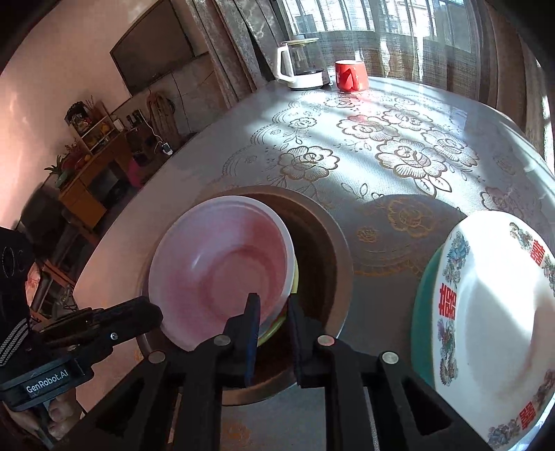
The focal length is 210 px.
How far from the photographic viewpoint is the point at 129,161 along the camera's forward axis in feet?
6.71

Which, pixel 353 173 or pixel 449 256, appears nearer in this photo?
pixel 449 256

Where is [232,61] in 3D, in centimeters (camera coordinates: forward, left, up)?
(83.9, 22.3, 98.9)

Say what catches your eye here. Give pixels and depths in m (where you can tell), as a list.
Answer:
- metal basin (329, 249): 0.138 m
- translucent white bowl (222, 270): 0.179 m
- teal plate (421, 312): 0.123 m
- glass kettle (301, 66)
- red mug (351, 76): 0.387 m

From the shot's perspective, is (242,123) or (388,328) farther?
(242,123)

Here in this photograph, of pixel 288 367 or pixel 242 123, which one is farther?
pixel 242 123

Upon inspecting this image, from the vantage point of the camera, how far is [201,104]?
1293mm

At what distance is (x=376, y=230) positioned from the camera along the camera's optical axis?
0.19 m

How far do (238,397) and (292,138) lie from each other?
0.36m

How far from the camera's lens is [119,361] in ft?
0.57

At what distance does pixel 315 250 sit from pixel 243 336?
0.09 m

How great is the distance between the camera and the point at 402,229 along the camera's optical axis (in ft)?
0.61

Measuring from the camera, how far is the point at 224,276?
0.580 ft

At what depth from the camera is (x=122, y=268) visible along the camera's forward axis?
262mm

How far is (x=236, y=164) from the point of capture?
1.076 feet

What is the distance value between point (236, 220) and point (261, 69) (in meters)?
1.03

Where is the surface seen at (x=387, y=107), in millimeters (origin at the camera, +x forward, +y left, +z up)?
(351, -254, 299)

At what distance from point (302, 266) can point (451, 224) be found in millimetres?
175
